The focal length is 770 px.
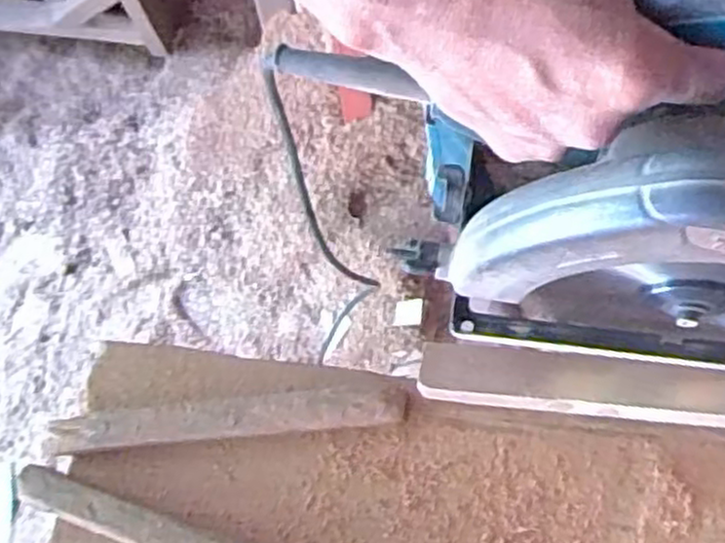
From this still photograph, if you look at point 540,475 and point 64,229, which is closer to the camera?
point 540,475

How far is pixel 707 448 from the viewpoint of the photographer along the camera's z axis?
1.476 feet

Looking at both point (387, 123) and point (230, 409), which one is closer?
point (230, 409)

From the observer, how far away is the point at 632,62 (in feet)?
0.861

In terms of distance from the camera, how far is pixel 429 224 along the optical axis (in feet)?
3.792

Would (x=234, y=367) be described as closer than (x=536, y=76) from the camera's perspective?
No

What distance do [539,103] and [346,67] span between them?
0.116 m

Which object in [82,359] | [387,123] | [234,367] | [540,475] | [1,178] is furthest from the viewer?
[1,178]

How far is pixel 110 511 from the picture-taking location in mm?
464

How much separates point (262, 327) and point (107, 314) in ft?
0.882

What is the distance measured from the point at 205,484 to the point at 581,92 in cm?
33.3

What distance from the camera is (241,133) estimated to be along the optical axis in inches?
48.83

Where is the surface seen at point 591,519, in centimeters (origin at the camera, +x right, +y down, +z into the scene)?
(13.4, 14.5, 44.3)

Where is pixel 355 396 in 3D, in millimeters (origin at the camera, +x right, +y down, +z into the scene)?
(-4, 77, 474)

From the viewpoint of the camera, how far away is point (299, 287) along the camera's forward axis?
119.3 cm

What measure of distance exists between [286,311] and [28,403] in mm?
427

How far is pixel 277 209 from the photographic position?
47.28 inches

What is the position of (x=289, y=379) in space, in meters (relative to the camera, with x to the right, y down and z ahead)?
(-0.046, 0.069, 0.496)

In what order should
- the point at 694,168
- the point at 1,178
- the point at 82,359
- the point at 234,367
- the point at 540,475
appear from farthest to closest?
the point at 1,178 → the point at 82,359 → the point at 234,367 → the point at 540,475 → the point at 694,168

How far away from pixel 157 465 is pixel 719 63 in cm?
38.6

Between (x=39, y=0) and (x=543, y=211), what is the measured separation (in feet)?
4.404

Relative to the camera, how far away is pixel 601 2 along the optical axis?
0.263 m

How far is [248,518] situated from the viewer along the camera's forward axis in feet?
1.519
